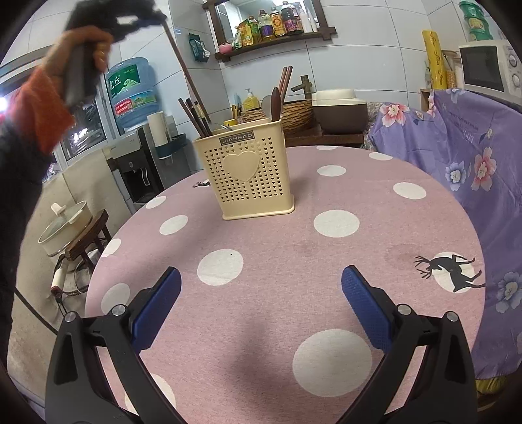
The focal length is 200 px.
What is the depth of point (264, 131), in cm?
26.8
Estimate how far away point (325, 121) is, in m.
0.720
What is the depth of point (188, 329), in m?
0.188
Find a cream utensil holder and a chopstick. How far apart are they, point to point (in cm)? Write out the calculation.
Cream utensil holder: pixel (245, 164), depth ≈ 30.0 cm
Chopstick: pixel (196, 125), depth ≈ 31.4 cm
Difference in the image plane ≈ 11.7 cm
Depth difference = 31.4 - 30.0 = 1.4 cm
Straight-line distance = sqrt(difference in the image plane^2 + depth difference^2) = sqrt(11.7^2 + 1.4^2) = 11.8 cm
